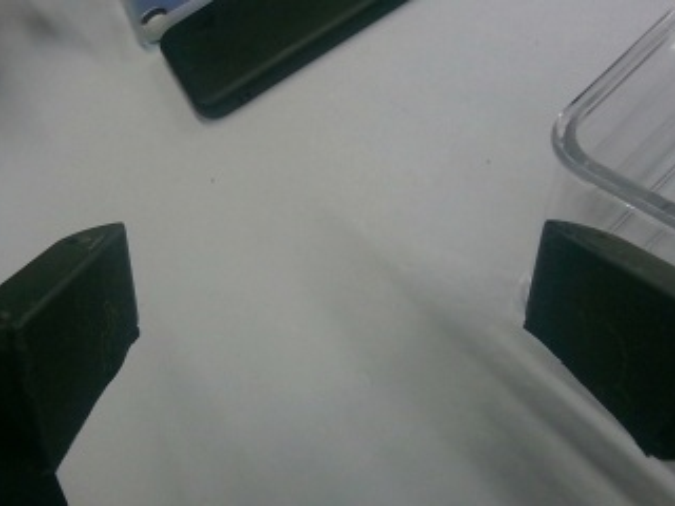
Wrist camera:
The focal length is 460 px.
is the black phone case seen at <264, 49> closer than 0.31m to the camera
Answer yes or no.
Yes.

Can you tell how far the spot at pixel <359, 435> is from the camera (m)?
0.137

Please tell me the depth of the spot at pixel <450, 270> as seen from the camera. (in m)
0.154

